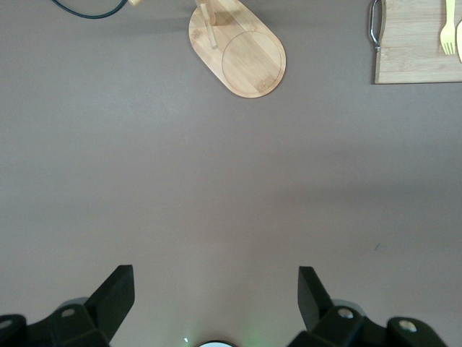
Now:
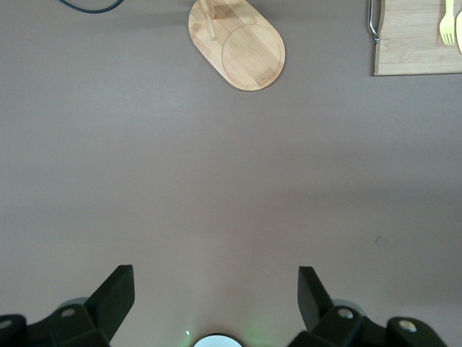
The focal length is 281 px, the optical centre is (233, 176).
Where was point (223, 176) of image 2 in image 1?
[222, 183]
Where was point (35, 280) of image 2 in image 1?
[31, 286]
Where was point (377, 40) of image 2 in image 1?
[378, 48]
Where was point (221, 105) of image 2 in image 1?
[221, 112]
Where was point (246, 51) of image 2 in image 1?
[247, 58]
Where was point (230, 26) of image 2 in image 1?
[231, 33]
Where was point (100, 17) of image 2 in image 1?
[100, 23]
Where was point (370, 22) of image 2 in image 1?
[371, 30]
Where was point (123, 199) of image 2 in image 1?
[121, 206]
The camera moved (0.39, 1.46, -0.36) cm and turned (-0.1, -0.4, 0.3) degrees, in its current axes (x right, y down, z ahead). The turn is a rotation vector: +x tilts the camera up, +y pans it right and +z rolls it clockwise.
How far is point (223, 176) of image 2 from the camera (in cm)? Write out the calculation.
Same point in image 1: (222, 183)
Lens distortion: small
Corrected for the turn = (222, 183) rotated by (0.1, 0.4, -0.3) degrees = (224, 183)
Parallax in y = 183 − 176 = 7 px, too small to triangulate
Depth by eye ≈ 62.6 cm
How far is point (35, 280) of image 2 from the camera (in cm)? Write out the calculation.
Same point in image 1: (31, 286)
Lens distortion: small
Corrected for the turn = (31, 286) rotated by (0.1, 0.4, -0.3) degrees = (35, 286)
Parallax in y = 286 − 280 = 6 px, too small to triangulate
Depth by eye ≈ 69.9 cm
